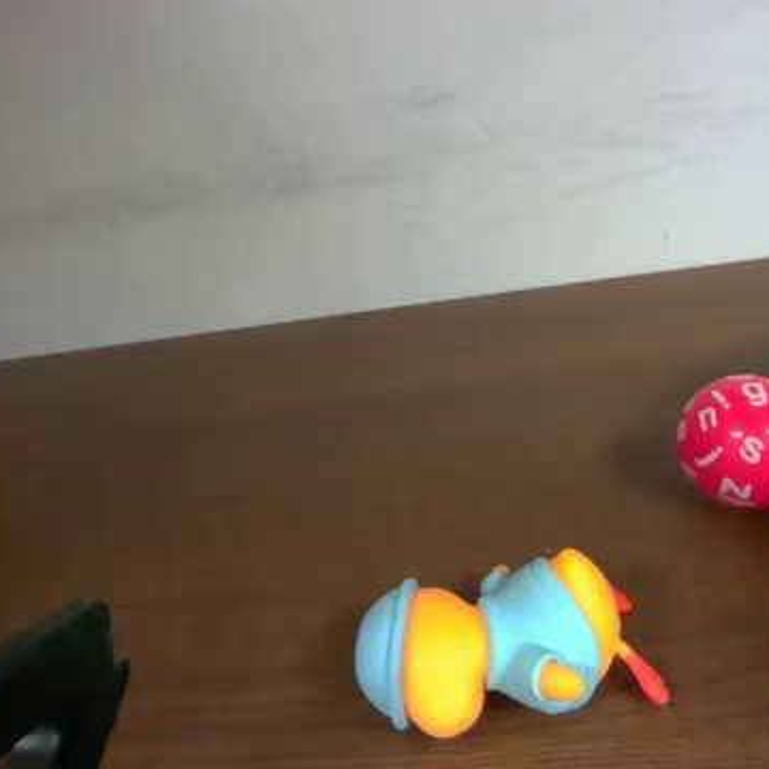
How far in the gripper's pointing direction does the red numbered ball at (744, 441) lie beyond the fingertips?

8.0 inches

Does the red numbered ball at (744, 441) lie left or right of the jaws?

Right

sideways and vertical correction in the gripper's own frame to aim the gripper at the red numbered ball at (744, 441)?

5.2 inches to the right, 3.5 inches down

